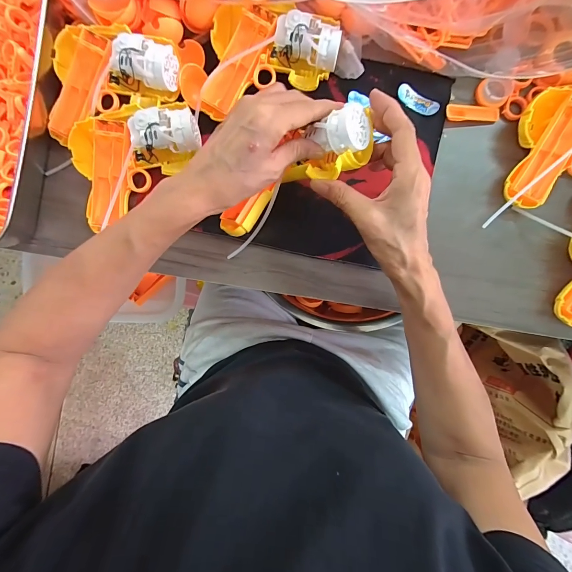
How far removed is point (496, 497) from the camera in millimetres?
244

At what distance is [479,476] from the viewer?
266mm

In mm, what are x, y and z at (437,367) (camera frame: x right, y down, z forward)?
(138, 74, 282)

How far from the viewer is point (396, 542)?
0.556 ft

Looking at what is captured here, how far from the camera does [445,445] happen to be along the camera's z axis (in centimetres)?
30.2

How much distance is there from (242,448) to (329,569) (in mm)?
78

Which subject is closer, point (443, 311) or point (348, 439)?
point (348, 439)

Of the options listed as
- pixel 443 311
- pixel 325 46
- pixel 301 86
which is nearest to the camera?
pixel 443 311

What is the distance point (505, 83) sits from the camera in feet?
1.129

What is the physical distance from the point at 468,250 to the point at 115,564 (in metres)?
0.402

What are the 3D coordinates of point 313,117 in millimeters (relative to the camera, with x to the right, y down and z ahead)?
(22, -136, 250)

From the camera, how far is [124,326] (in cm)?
105.1

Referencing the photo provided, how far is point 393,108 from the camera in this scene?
24.6 cm

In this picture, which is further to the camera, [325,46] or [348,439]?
[325,46]

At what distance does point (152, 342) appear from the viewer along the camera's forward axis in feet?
3.462

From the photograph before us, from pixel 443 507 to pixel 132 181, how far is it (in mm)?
398

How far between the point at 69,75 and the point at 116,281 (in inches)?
10.14

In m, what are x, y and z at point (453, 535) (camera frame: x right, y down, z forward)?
(0.106, 0.157, 0.196)

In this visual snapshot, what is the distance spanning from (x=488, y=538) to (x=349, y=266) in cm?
24.7

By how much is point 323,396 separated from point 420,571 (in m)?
0.151

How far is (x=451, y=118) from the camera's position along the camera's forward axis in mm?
350

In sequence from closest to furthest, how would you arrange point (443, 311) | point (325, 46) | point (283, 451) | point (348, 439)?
point (283, 451) → point (348, 439) → point (443, 311) → point (325, 46)
